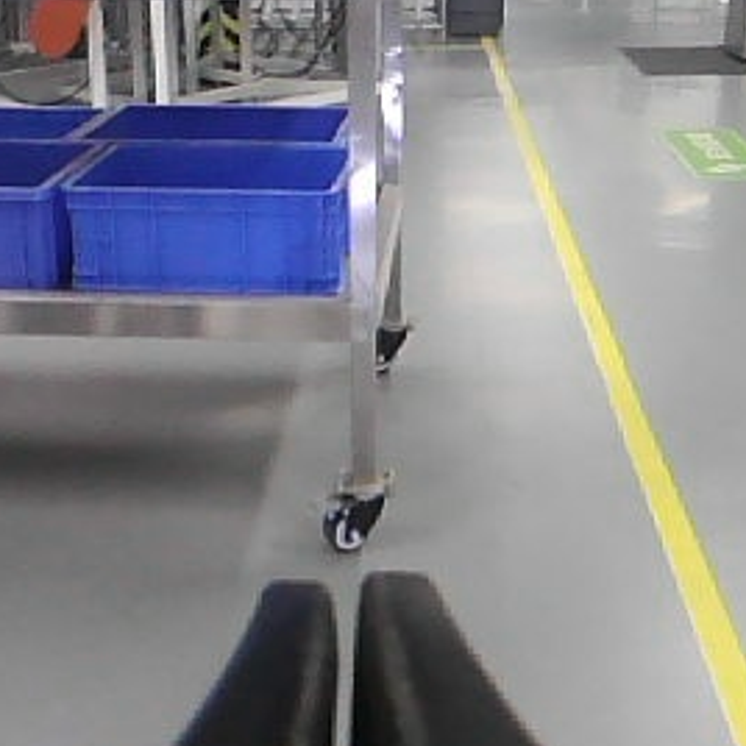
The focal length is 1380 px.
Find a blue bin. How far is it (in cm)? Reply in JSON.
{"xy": [232, 218], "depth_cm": 197.0}
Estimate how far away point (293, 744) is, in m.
0.088
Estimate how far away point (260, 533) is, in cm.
210.8
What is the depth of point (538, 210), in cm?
382.8
